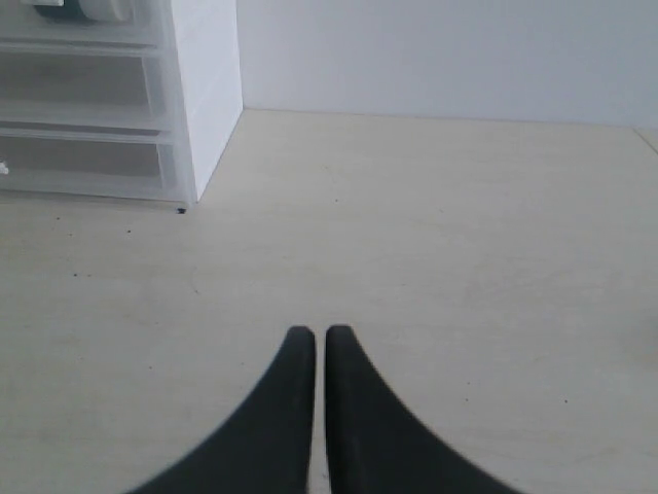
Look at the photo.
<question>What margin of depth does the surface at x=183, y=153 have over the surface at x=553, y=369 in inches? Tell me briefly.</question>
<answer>Something like 4.5 inches.</answer>
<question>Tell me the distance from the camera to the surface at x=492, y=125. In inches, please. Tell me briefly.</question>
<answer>That's 26.2 inches.</answer>
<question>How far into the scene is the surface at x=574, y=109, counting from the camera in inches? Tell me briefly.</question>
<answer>I'd say 25.7 inches.</answer>
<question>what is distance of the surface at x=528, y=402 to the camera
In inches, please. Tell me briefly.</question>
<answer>Its depth is about 12.4 inches.</answer>
